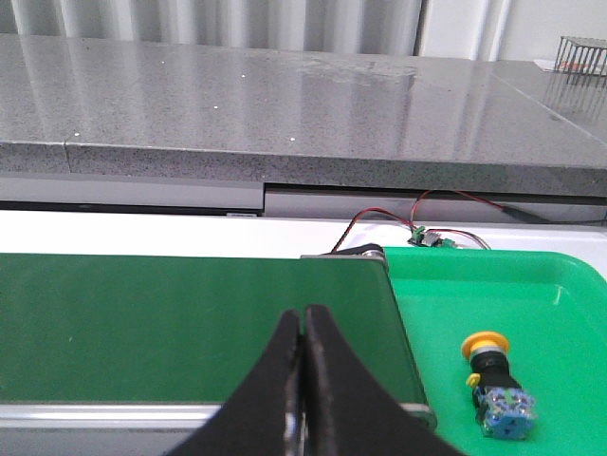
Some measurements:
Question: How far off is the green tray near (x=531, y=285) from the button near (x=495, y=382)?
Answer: 18.4 cm

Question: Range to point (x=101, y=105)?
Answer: 65.9 cm

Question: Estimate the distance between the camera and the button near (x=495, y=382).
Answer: 34.8 cm

